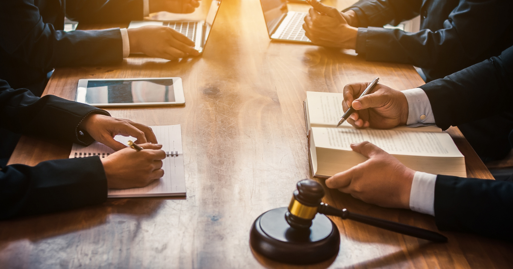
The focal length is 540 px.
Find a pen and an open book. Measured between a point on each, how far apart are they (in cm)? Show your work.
Pen: pixel (353, 109), depth ≈ 95.9 cm
Open book: pixel (390, 141), depth ≈ 91.7 cm
Offset in the image plane ≈ 7.9 cm
Depth offset = 95.9 - 91.7 = 4.2 cm
Total distance = √(offset in the image plane² + depth offset²) = √(7.9² + 4.2²) = 8.9 cm
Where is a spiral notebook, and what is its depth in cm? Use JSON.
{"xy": [169, 163], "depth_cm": 85.7}
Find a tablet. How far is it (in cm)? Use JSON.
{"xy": [130, 92], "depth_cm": 106.0}
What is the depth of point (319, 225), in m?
0.733
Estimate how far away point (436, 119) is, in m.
0.995
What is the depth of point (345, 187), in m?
0.815
